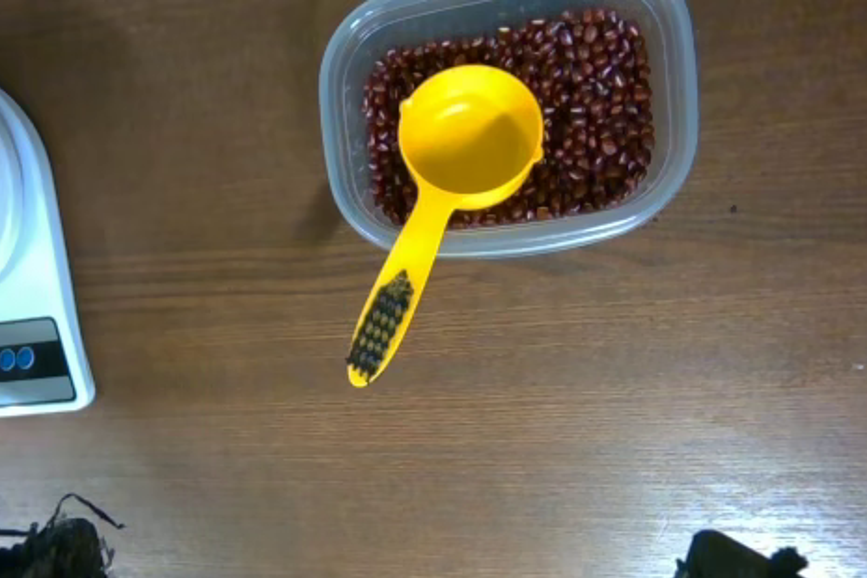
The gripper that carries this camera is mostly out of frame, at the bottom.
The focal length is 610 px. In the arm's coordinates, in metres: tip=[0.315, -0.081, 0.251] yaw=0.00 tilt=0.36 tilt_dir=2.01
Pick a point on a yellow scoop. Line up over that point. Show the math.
Yellow scoop: pixel (470, 120)
Going straight down, the gripper lands at: (472, 350)
Gap right in the image ≈ 0.000 m
Gap up in the image ≈ 0.115 m
Image right, in the arm's axes = (cos(yaw), sin(yaw)) = (cos(0.00), sin(0.00)) = (1.000, 0.000)
Image up, in the arm's axes = (-sin(yaw), cos(yaw)) = (0.000, 1.000)
Move = gap right * image right + gap up * image up = 0.000 * (1.000, 0.000) + 0.115 * (0.000, 1.000) = (0.000, 0.115) m
New position = tip + move = (0.315, -0.081) + (0.000, 0.115) = (0.315, 0.034) m
Distance to move = sqrt(0.000^2 + 0.115^2) = 0.115 m
Lined up before the move (within 0.02 m)? 0.115 >= 0.02, so no
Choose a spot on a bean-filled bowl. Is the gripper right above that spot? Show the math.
Bean-filled bowl: pixel (599, 55)
Going straight down, the gripper lands at: (472, 350)
Gap right in the image ≈ 0.059 m
Gap up in the image ≈ 0.145 m
Image right, in the arm's axes = (cos(yaw), sin(yaw)) = (cos(0.00), sin(0.00)) = (1.000, 0.000)
Image up, in the arm's axes = (-sin(yaw), cos(yaw)) = (0.000, 1.000)
Move = gap right * image right + gap up * image up = 0.059 * (1.000, 0.000) + 0.145 * (0.000, 1.000) = (0.059, 0.145) m
New position = tip + move = (0.315, -0.081) + (0.059, 0.145) = (0.374, 0.064) m
Distance to move = sqrt(0.059^2 + 0.145^2) = 0.157 m
Lined up (within 0.02 m)? 0.157 >= 0.02, so no
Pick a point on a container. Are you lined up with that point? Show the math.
Container: pixel (399, 30)
Going straight down, the gripper lands at: (472, 350)
Gap right in the image ≈ -0.033 m
Gap up in the image ≈ 0.157 m
Image right, in the arm's axes = (cos(yaw), sin(yaw)) = (cos(0.00), sin(0.00)) = (1.000, 0.000)
Image up, in the arm's axes = (-sin(yaw), cos(yaw)) = (0.000, 1.000)
Move = gap right * image right + gap up * image up = -0.033 * (1.000, 0.000) + 0.157 * (0.000, 1.000) = (-0.033, 0.157) m
New position = tip + move = (0.315, -0.081) + (-0.033, 0.157) = (0.282, 0.076) m
Distance to move = sqrt((-0.033)^2 + 0.157^2) = 0.160 m
Lined up (within 0.02 m)? 0.160 >= 0.02, so no
